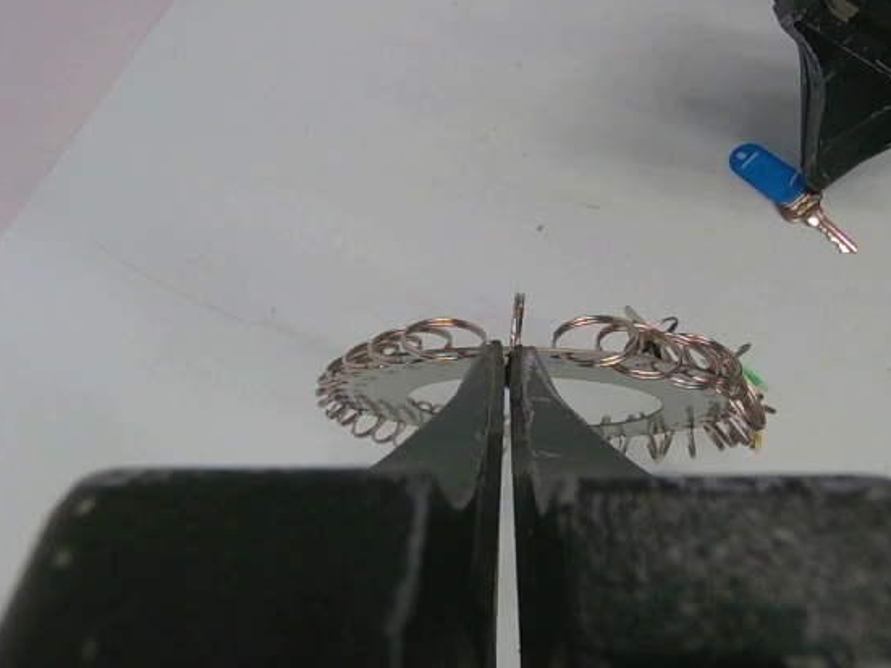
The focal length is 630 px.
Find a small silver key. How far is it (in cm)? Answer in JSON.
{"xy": [806, 207], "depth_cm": 36.8}
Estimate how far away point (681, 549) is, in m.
0.032
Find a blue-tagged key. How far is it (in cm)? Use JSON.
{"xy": [770, 175], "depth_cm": 37.8}
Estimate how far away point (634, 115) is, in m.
0.421
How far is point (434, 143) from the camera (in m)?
0.459
